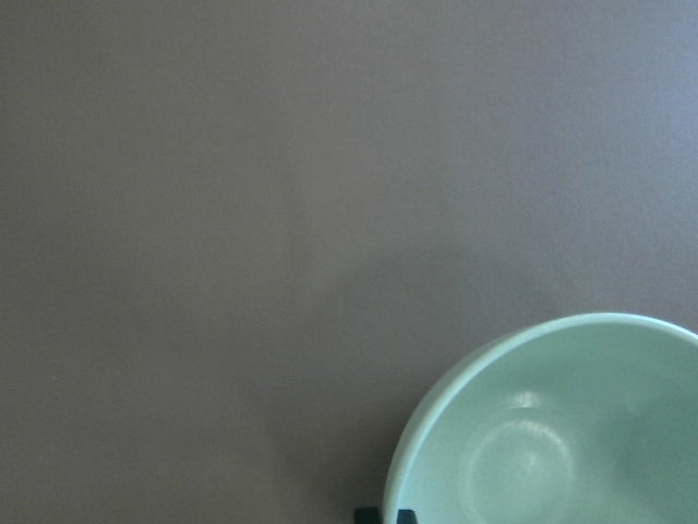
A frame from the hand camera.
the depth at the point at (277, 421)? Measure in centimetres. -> 19.3 centimetres
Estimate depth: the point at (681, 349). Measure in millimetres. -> 170 millimetres
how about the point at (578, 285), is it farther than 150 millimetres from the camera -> yep
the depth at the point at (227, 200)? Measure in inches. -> 7.5 inches
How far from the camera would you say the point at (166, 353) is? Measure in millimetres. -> 185 millimetres
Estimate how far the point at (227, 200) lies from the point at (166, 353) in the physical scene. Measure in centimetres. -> 6.0 centimetres
